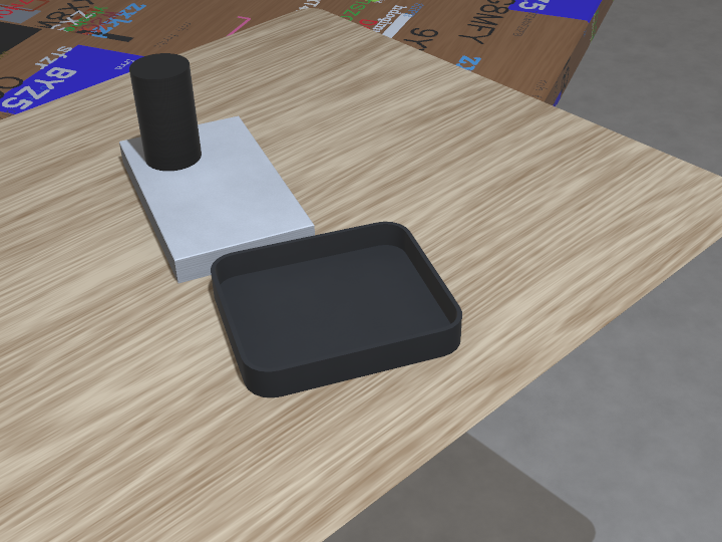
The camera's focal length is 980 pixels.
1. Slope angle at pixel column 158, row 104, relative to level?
90°
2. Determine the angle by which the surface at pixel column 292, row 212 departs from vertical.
90°
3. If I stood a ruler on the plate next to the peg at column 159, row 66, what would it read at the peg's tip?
2.3 in
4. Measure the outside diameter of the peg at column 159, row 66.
1.3 in
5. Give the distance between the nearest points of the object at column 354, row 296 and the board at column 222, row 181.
0.3 in
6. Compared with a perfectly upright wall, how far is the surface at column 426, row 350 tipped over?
0°
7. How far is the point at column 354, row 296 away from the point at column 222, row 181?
4.8 in
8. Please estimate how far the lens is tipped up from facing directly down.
53°
